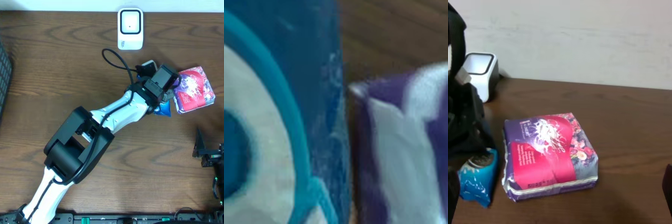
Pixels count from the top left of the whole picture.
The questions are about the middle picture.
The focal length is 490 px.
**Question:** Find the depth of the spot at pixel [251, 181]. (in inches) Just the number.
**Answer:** 2.4

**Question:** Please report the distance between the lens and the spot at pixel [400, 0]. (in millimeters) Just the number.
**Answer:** 136

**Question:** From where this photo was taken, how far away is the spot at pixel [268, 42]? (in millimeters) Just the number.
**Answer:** 59

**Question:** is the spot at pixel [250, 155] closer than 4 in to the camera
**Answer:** Yes.

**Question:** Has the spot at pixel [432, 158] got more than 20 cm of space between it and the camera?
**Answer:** No.

